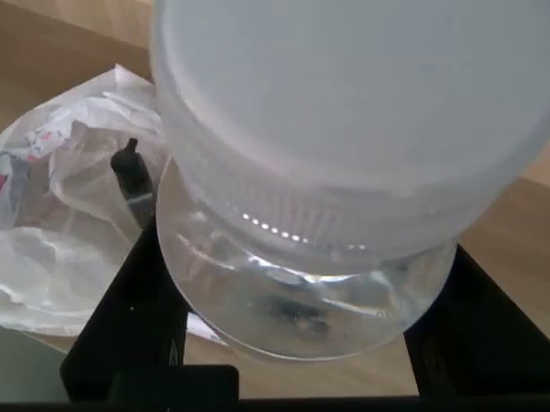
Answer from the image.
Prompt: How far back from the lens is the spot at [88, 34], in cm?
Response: 63.3

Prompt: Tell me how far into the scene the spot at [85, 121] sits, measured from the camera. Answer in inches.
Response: 17.5

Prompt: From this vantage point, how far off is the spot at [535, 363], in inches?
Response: 2.8

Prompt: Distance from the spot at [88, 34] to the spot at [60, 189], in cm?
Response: 31.3

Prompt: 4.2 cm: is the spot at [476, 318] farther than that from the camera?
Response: Yes

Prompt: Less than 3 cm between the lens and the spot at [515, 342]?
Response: No

